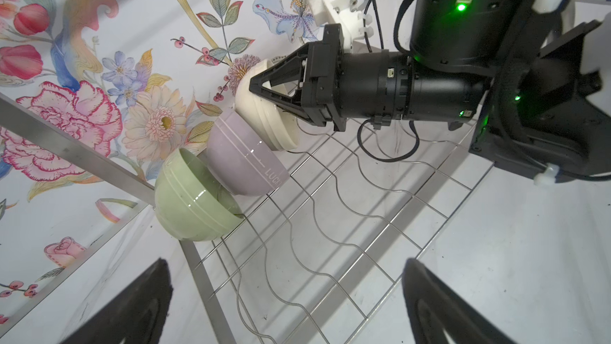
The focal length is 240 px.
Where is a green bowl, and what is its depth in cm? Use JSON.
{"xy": [199, 213], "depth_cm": 24.0}
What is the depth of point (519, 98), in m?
0.163
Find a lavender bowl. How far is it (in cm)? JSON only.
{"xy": [244, 164], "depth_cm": 25.3}
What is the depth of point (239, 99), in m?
0.282
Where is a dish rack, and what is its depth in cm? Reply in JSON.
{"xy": [305, 269], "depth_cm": 28.4}
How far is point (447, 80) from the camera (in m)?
0.177
